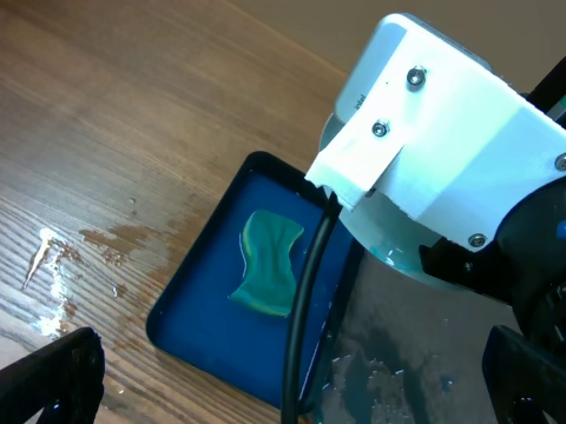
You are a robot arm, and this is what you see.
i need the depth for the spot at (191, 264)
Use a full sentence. The distance between the lens and the spot at (191, 264) is 43.0 cm.
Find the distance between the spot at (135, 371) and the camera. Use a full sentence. Measured from the camera, the spot at (135, 371) is 36.9 cm away.
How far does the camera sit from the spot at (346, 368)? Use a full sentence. The z-distance from the camera to the spot at (346, 368) is 43.8 cm.
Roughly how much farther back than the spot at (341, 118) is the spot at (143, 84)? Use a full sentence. The spot at (143, 84) sits deeper in the scene than the spot at (341, 118), by 39.6 cm.
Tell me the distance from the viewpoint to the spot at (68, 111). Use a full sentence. Along the camera's viewing axis, the spot at (68, 111) is 47.5 cm out.
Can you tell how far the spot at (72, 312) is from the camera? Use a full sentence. The spot at (72, 312) lies at roughly 37.5 cm from the camera.
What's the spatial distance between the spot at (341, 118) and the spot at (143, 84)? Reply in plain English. Straight-line distance, the spot at (341, 118) to the spot at (143, 84): 47.3 cm.
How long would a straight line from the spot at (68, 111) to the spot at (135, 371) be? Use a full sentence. From the spot at (68, 111) to the spot at (135, 371) it is 32.0 cm.
